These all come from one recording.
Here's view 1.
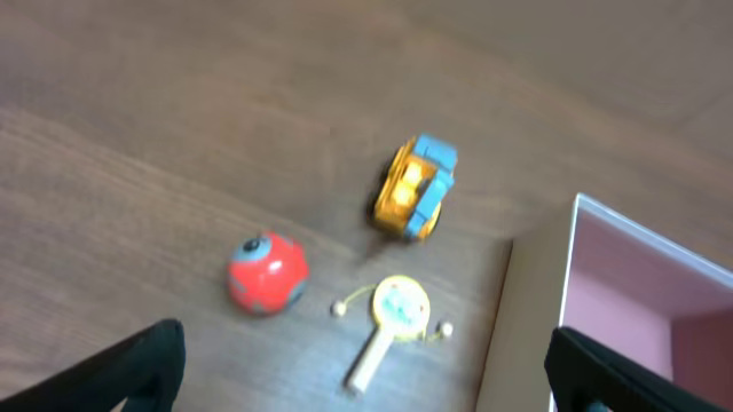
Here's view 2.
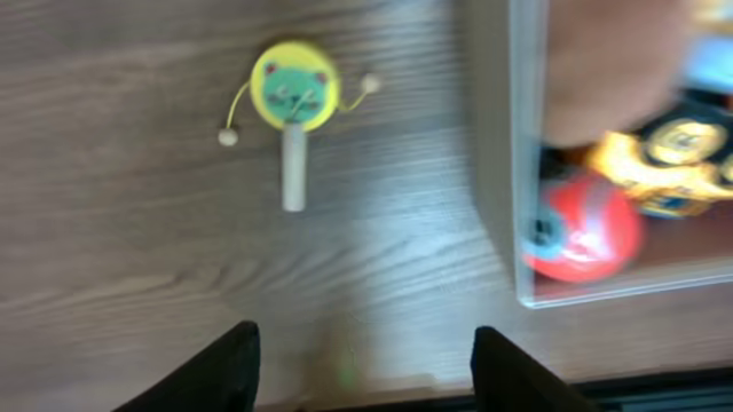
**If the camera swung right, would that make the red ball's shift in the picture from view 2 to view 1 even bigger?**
Yes

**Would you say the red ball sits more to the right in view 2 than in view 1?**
Yes

